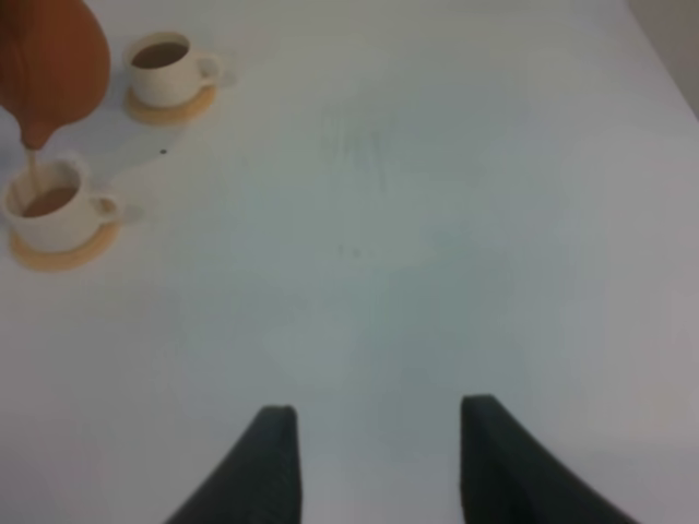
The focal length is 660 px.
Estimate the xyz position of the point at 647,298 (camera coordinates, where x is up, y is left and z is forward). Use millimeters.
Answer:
(-21, -172, 390)

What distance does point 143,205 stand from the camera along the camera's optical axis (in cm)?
44.4

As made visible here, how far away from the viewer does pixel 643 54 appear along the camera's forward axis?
0.530 meters

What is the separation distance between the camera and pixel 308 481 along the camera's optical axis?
1.083 feet

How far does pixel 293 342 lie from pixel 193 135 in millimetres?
192

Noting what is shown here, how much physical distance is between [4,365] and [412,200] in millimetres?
262

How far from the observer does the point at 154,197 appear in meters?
0.449

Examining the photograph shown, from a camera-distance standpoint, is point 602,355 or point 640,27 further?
point 640,27

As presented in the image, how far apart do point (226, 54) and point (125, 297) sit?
24.0 cm

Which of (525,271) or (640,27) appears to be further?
(640,27)

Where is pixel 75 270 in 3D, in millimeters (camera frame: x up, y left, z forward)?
(-4, 170, 412)

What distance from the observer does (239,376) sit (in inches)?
14.41

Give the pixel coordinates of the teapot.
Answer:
[49,61]

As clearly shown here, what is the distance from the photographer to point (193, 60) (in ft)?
1.594

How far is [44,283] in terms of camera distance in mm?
408

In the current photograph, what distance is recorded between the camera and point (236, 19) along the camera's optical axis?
1.875 feet

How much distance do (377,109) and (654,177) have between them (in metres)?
0.198
